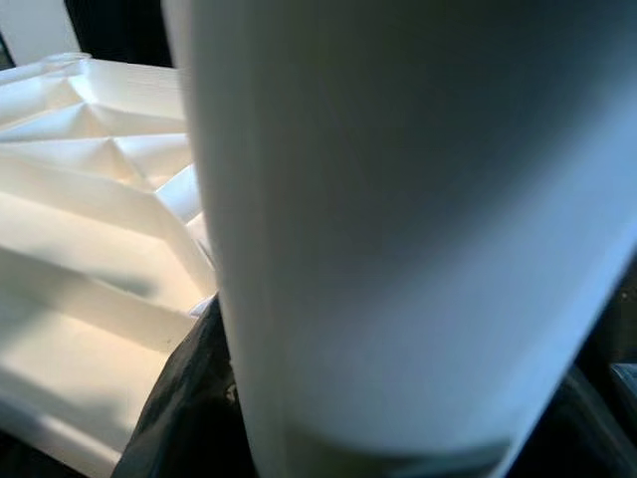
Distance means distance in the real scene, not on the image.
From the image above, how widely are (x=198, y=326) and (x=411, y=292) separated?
0.133 feet

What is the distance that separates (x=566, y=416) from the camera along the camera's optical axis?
0.197 ft

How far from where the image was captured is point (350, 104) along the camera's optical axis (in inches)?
1.66

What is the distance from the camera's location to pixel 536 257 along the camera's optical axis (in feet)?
0.163

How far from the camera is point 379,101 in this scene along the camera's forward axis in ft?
0.137

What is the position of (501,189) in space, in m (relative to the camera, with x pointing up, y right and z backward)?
(0.005, 0.021, -0.045)

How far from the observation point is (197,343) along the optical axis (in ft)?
0.213

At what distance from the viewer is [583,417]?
0.059m

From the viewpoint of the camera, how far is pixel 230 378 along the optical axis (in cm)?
6.1

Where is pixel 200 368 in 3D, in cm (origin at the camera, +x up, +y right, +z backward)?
(-2.1, -1.8, -6.1)

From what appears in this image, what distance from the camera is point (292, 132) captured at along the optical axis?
44mm

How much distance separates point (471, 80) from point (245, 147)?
26 mm

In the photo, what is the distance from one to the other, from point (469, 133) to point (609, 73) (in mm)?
17

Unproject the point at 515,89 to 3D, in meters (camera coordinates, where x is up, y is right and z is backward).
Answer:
(0.015, 0.020, -0.041)

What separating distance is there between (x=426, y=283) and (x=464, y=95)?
0.072 ft

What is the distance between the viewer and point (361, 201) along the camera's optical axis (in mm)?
45
